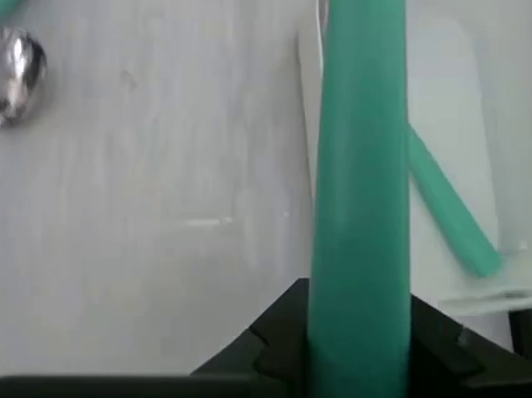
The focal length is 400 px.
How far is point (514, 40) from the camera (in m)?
0.247
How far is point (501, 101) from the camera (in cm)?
25.8
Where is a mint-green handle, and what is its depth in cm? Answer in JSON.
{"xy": [476, 253], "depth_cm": 23.9}
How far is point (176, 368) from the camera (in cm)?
21.6
